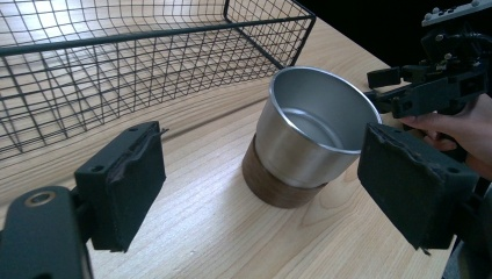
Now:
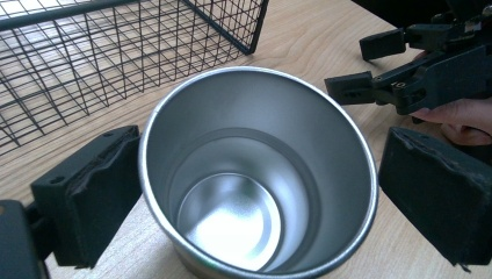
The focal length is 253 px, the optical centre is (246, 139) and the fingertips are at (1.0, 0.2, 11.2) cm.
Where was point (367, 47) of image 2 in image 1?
[372, 78]
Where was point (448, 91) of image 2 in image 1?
[426, 105]
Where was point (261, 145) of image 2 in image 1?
[308, 123]
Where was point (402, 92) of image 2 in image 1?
[397, 102]
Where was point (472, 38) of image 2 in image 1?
[441, 74]
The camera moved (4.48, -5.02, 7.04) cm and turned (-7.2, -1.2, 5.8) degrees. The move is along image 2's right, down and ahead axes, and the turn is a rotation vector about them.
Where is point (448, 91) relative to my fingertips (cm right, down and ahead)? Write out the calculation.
Same point in image 1: (426, 105)
Lens distortion: small
Without the rotation = (426, 105) rotated by (7.2, 1.2, -5.8) degrees = (434, 52)
Disparity in y = 52 - 91 = -39 px
Pixels from centre = 52 - 139 = -87 px
Depth = (focal length * move down - pixels from centre * move ahead) / disparity = (253 * (-5.02) - (-87) * 7.04) / (-39) = (-1270.06 - (-612.48)) / (-39) = -657.58 / (-39) = 16.9 cm
Right of the camera: about 13.7 cm
Down from the camera: about -3.3 cm
From the fingertips = (right, down, depth) - fingertips = (13.7, -3.3, 16.9) - (1.0, 0.2, 11.2) = (12.7, -3.5, 5.7) cm
Would the fingertips close on that exact spot? no
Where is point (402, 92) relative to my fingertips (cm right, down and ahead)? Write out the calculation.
Same point in image 1: (397, 102)
Lens distortion: small
Without the rotation = (397, 102) rotated by (7.2, 1.2, -5.8) degrees = (403, 52)
Disparity in y = 52 - 92 = -40 px
Pixels from centre = 52 - 139 = -87 px
Depth = (focal length * move down - pixels from centre * move ahead) / disparity = (253 * (-5.02) - (-87) * 7.04) / (-40) = (-1270.06 - (-612.48)) / (-40) = -657.58 / (-40) = 16.4 cm
Right of the camera = (x - centre x) * depth / focal length = (402 - 246) * 16.4 / 253 = 10.1 cm
Down from the camera = (y - centre y) * depth / focal length = (92 - 139) * 16.4 / 253 = -3.0 cm
From the fingertips = (right, down, depth) - fingertips = (10.1, -3.0, 16.4) - (1.0, 0.2, 11.2) = (9.1, -3.2, 5.2) cm
Would the fingertips close on that exact spot? no
